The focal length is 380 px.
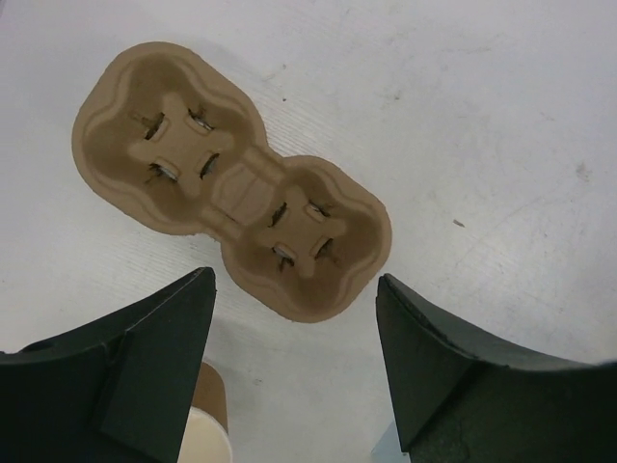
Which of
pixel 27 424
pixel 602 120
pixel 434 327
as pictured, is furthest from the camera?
pixel 602 120

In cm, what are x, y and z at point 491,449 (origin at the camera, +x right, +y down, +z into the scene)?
(3.0, 3.4, 6.0)

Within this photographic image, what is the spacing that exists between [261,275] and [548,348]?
310 millimetres

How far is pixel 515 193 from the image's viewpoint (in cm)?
34.5

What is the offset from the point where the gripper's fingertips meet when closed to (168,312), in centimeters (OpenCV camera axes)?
(-3.2, 0.3, -4.7)

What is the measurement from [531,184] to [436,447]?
334 millimetres

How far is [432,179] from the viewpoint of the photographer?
1.088ft

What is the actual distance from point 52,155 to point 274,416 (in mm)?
288

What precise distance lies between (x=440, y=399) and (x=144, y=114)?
250 millimetres

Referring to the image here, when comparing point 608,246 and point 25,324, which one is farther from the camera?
point 608,246

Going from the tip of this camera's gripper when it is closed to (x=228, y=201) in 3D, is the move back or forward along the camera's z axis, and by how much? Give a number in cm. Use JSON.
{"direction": "forward", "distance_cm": 9.6}

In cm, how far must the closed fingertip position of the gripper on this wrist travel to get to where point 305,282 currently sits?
14.9

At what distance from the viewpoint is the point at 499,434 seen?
57mm

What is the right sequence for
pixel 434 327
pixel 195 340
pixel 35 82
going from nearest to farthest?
pixel 434 327 → pixel 195 340 → pixel 35 82

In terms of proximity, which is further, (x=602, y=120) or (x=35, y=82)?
(x=602, y=120)

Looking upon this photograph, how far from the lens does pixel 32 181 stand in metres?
0.289

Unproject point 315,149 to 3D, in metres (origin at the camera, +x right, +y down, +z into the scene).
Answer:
(0.008, -0.071, 0.313)

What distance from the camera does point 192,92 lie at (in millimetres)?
243

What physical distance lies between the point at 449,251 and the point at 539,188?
102mm

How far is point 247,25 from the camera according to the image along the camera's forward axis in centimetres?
29.0

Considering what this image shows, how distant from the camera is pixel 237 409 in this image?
34.4 centimetres

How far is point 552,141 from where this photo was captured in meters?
0.341

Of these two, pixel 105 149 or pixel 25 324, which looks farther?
pixel 25 324

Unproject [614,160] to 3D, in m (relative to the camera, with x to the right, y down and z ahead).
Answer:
(0.290, -0.071, 0.353)

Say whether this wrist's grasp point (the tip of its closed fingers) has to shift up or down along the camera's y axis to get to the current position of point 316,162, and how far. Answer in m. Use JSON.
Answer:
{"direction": "up", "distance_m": 0.065}

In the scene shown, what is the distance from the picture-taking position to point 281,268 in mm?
284

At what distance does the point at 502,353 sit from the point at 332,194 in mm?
191
